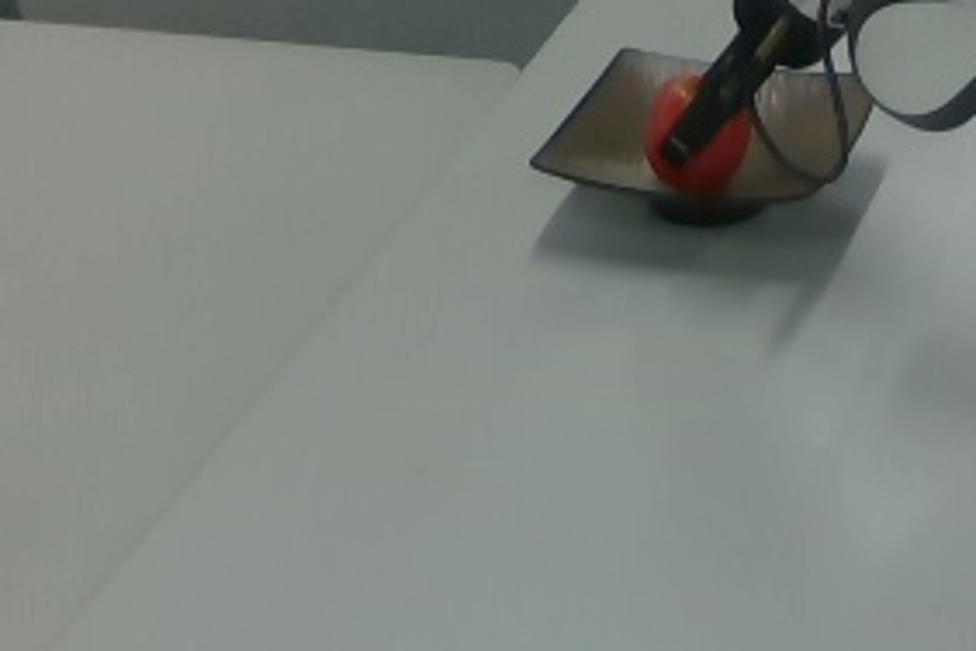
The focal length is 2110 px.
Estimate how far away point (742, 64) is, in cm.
140.5
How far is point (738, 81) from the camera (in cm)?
139.8
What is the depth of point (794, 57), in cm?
138.6
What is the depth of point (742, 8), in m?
1.38
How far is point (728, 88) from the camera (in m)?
1.39
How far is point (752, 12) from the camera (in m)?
1.38
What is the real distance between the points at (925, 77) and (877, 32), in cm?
3.8
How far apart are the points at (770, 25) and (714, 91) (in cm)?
5.5
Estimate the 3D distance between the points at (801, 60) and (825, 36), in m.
0.03
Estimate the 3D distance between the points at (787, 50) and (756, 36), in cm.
2.2
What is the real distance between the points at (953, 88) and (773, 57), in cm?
21.2
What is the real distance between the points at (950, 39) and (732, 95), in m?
0.23
